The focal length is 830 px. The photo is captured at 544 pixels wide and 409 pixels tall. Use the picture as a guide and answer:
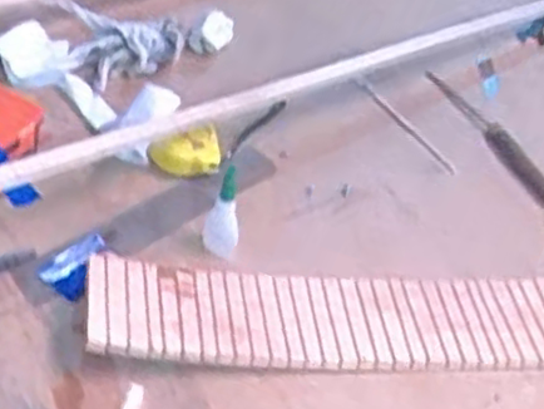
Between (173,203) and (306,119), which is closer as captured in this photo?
(173,203)

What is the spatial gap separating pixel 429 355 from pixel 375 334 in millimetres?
46

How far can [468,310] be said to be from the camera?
2.324ft

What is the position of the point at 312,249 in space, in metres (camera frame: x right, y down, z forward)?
(0.039, 0.043, 0.800)

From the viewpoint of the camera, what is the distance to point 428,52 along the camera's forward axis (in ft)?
3.152

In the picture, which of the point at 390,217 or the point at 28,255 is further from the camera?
the point at 390,217

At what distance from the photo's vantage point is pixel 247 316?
2.212ft

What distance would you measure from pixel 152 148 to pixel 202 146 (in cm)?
4.9

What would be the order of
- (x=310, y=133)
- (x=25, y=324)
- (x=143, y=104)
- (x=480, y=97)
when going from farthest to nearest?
(x=480, y=97) > (x=310, y=133) > (x=143, y=104) > (x=25, y=324)

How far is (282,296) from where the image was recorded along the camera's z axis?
69.4 cm

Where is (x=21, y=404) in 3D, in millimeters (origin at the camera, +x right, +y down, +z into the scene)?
(-189, 151, 619)

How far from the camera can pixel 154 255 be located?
71.5 centimetres

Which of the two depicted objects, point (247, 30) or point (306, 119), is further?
point (247, 30)

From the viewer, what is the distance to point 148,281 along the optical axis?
667 millimetres

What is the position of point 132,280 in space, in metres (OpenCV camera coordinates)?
(-0.112, 0.061, 0.662)

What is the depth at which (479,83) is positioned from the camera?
97.2 cm

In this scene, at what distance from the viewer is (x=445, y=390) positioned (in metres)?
0.670

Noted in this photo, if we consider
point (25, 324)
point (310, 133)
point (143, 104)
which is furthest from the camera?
point (310, 133)

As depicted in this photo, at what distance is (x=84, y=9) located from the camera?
2.935 feet

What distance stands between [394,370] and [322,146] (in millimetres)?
268

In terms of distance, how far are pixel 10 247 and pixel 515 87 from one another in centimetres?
63.2

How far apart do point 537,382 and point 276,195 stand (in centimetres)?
28.4

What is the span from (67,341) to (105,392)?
0.187 feet
